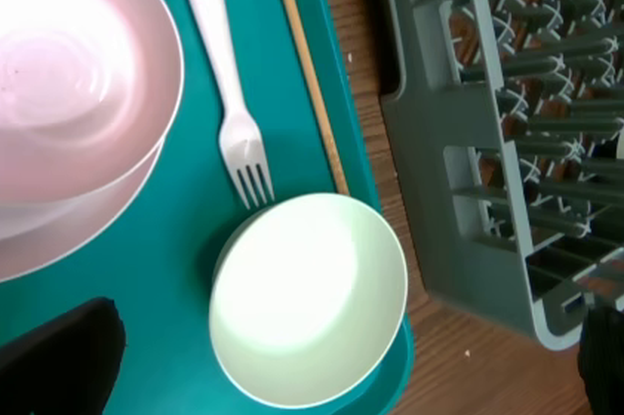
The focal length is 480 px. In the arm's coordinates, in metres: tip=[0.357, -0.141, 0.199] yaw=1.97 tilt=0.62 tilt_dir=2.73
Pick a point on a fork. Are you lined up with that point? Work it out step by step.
Fork: at (240, 138)
Where the gripper would land if it went straight down: (188, 198)
Error right in the picture ≈ 0.028 m
Error up in the picture ≈ 0.034 m
Picture right, in the arm's axes = (cos(yaw), sin(yaw)) = (cos(1.97), sin(1.97)) = (-0.389, 0.921)
Picture up, in the arm's axes = (-sin(yaw), cos(yaw)) = (-0.921, -0.389)
Move = error right * picture right + error up * picture up = 0.028 * (-0.389, 0.921) + 0.034 * (-0.921, -0.389) = (-0.042, 0.013) m
Goal = tip + move = (0.357, -0.141) + (-0.042, 0.013) = (0.315, -0.128) m
Distance to move = sqrt((-0.042)^2 + 0.013^2) = 0.044 m
Lined up (within 0.02 m)? 0.044 >= 0.02, so no
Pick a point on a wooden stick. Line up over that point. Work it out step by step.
Wooden stick: at (294, 24)
Where the gripper would land if it went straight down: (188, 198)
Error right in the picture ≈ 0.062 m
Error up in the picture ≈ 0.104 m
Picture right, in the arm's axes = (cos(yaw), sin(yaw)) = (cos(1.97), sin(1.97)) = (-0.389, 0.921)
Picture up, in the arm's axes = (-sin(yaw), cos(yaw)) = (-0.921, -0.389)
Move = error right * picture right + error up * picture up = 0.062 * (-0.389, 0.921) + 0.104 * (-0.921, -0.389) = (-0.120, 0.017) m
Goal = tip + move = (0.357, -0.141) + (-0.120, 0.017) = (0.237, -0.124) m
Distance to move = sqrt((-0.120)^2 + 0.017^2) = 0.121 m
Already lined up (within 0.02 m)? 0.121 >= 0.02, so no
